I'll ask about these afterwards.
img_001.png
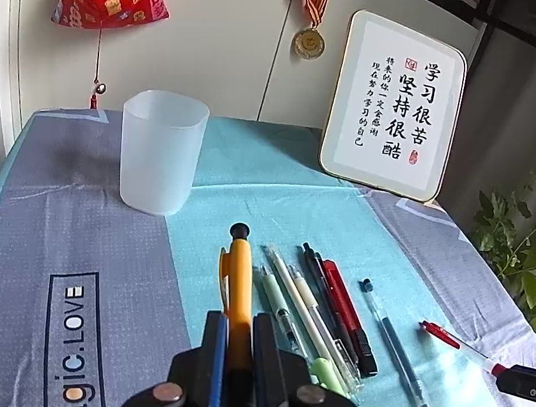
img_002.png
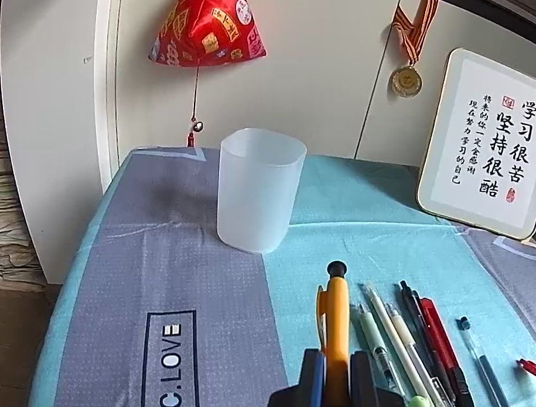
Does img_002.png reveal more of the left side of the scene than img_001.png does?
Yes.

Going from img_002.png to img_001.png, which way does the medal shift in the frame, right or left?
Left.

